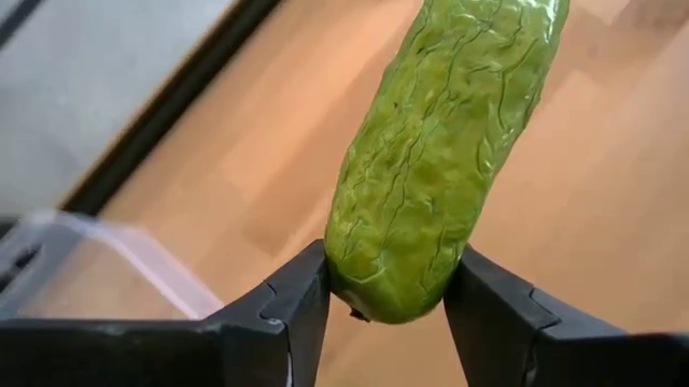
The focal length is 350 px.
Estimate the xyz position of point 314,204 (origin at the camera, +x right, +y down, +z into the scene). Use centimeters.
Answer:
(-2.8, 0.6, 30.2)

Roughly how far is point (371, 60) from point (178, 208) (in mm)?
216

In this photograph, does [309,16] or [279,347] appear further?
[309,16]

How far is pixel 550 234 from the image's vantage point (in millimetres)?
290

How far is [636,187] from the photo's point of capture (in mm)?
290

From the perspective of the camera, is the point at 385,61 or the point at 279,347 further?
the point at 385,61

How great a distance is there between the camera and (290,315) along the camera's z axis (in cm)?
6.6

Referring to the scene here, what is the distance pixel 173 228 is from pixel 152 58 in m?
1.196

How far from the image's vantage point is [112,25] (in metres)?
1.256

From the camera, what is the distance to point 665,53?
0.979 feet

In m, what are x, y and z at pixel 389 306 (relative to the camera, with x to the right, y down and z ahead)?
(0.011, 0.028, 0.089)

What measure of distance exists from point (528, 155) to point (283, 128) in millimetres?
212

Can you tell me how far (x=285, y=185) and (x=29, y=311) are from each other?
0.254 metres

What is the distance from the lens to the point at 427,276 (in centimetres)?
8.7

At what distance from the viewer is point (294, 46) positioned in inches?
12.33

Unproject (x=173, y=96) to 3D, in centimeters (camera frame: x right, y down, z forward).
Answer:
(-15.2, -8.9, 30.3)

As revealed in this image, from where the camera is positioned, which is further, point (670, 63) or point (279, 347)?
point (670, 63)

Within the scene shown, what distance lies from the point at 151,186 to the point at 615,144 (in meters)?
0.405

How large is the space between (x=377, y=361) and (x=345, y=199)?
0.240m

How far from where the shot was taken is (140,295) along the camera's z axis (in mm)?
303

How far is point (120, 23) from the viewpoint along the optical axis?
4.114 ft
